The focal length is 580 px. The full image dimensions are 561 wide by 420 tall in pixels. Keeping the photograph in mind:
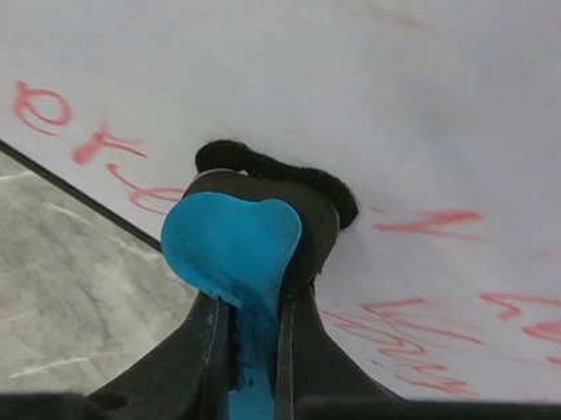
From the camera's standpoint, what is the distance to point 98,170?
16.3cm

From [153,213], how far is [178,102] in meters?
0.052

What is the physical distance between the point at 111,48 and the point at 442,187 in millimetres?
76

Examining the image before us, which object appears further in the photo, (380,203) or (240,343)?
(380,203)

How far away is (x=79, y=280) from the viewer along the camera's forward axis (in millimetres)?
225

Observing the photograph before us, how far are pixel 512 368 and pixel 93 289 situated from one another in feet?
0.505

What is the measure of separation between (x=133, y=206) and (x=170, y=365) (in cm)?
9.1

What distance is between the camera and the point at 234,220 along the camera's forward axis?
0.120 meters

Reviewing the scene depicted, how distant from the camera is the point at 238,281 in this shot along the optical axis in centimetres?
12.0

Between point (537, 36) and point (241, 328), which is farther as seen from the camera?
point (241, 328)

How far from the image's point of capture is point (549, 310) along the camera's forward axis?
15.1cm

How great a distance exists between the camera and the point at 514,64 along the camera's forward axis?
0.095m

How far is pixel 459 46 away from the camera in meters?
0.095

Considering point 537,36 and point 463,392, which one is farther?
point 463,392

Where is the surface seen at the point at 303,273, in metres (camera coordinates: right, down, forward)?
(0.005, 0.013, 0.121)

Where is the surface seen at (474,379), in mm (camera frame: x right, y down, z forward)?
(66, 57, 194)

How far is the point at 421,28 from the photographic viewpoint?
0.311ft

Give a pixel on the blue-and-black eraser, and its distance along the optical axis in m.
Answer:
(232,242), 0.120 m

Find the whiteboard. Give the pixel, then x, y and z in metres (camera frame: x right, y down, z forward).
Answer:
(512, 63), at (0.038, -0.024, 0.095)
